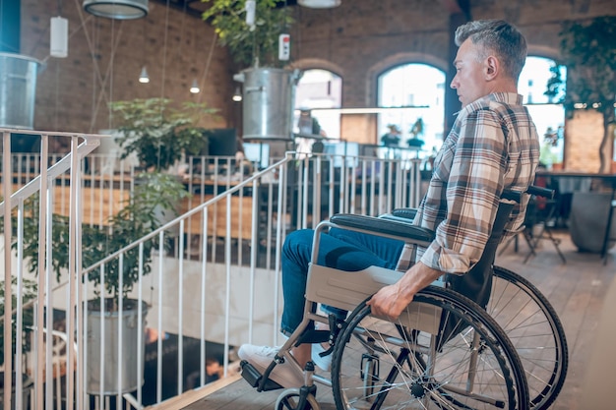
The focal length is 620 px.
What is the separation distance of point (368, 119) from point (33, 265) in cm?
821

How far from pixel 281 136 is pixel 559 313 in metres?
2.54

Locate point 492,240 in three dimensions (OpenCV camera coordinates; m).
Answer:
(0.41, 0.08, 1.39)

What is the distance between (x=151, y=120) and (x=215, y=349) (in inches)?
100

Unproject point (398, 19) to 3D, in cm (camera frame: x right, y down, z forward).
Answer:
(155, -321, 1069)

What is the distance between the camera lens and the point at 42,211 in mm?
1567

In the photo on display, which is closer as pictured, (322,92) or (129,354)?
(129,354)

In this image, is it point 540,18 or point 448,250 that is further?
point 540,18

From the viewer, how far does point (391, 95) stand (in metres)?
11.0

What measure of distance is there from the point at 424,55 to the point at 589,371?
10365 millimetres

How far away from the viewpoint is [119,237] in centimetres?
387

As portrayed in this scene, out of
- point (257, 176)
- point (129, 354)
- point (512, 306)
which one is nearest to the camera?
point (512, 306)

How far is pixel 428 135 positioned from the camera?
10.9 meters

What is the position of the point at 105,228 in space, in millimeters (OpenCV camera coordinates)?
(-1396, 163, 4281)

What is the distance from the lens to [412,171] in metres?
3.95

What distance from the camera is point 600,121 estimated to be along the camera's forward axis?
29.9 feet

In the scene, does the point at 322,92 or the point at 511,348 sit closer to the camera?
the point at 511,348

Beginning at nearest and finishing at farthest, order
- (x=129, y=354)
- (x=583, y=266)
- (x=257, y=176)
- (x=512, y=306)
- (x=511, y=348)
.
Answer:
(x=511, y=348)
(x=512, y=306)
(x=257, y=176)
(x=129, y=354)
(x=583, y=266)

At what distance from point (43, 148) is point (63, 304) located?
4089 millimetres

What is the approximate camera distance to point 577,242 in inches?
225

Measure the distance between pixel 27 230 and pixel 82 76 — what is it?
660 cm

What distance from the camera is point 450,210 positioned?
1.33 m

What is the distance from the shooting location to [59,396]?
296cm
